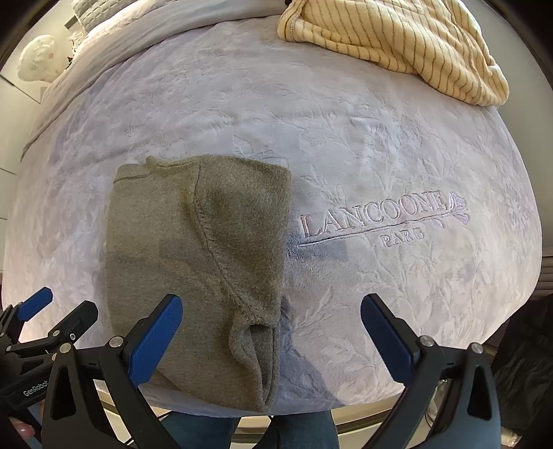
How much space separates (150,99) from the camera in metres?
0.309

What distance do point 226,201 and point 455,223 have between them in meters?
0.298

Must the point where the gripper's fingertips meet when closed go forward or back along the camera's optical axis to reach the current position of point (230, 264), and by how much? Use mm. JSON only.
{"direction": "forward", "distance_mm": 87}

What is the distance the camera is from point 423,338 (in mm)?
62

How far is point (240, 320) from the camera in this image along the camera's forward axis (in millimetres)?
190

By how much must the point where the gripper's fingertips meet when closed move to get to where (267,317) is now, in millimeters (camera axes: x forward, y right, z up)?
(60, -7, -41)

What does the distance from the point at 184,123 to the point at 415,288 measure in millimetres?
392

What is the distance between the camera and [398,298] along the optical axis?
0.642ft

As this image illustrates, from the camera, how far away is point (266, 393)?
6.40 inches

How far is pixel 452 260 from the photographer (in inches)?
7.80

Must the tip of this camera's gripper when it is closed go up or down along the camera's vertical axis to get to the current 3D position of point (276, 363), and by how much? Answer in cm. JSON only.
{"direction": "down", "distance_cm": 8.8}

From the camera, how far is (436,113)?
0.250m

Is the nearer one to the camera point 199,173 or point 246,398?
point 246,398

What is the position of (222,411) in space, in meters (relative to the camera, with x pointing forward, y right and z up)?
(0.194, -0.064, -0.222)

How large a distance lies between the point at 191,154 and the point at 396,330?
29.7 centimetres

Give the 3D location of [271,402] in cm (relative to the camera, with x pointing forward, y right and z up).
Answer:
(15.6, -0.2, -15.8)

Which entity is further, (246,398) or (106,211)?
(106,211)

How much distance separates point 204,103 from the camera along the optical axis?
0.957 feet

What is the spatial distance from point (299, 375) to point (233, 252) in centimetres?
15.1

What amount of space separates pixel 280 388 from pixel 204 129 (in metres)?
0.352

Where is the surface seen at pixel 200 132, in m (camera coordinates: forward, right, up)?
(0.274, -0.107, 0.149)

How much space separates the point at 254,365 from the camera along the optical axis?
0.169 m

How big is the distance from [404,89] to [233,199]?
0.360 m

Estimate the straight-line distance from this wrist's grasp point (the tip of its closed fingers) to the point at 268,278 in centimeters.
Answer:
7.6
